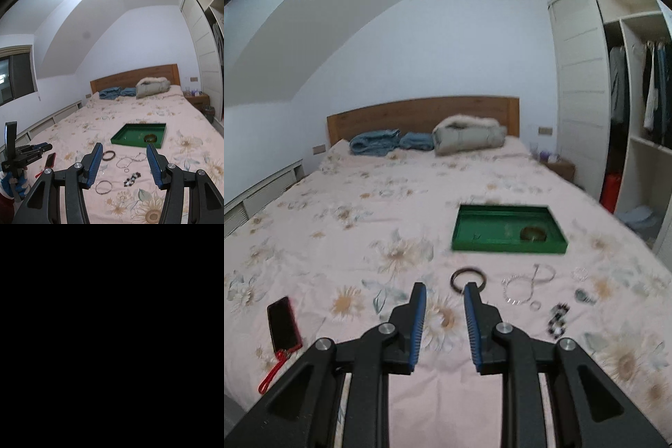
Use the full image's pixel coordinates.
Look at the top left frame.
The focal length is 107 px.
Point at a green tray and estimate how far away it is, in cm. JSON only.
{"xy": [162, 137], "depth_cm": 51.9}
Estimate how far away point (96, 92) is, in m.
2.31
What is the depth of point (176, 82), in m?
1.74
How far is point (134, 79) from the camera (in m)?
1.97
